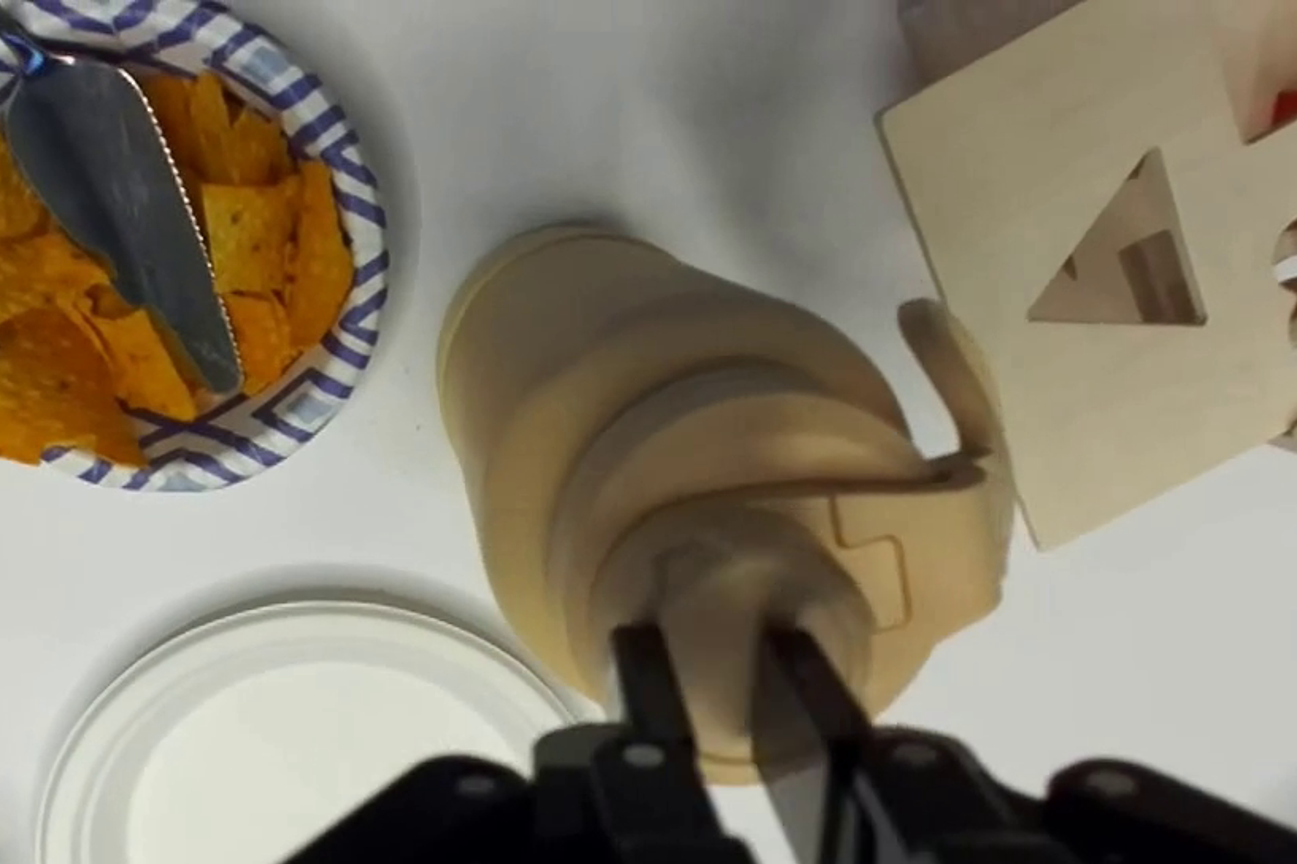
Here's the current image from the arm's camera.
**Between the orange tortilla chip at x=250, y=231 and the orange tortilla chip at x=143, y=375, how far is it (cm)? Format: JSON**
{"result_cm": 6.5}

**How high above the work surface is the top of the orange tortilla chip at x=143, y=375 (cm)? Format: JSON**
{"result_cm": 2.1}

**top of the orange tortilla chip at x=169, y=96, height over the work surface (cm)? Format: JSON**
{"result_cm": 2.2}

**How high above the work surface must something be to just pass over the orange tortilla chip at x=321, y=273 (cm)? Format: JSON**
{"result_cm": 3.6}

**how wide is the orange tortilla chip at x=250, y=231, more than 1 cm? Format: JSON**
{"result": true}

